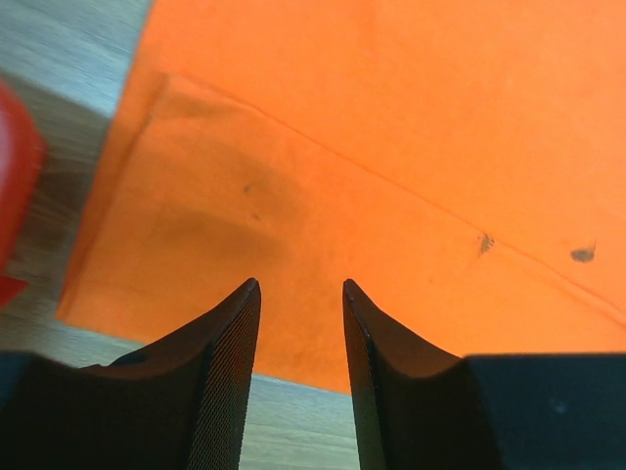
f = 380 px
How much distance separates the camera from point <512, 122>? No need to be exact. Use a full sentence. Along the camera's viewing axis, point <512, 122> is 0.22 m out.
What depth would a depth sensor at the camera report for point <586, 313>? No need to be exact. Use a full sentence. The range from the camera to point <586, 313> is 0.27 m.
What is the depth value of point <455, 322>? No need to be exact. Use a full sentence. In this image, the depth of point <455, 322> is roughly 0.24 m.
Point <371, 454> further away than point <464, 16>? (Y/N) N.
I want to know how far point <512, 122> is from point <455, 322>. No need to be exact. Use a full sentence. From point <512, 122> to point <455, 322> it is 0.12 m.
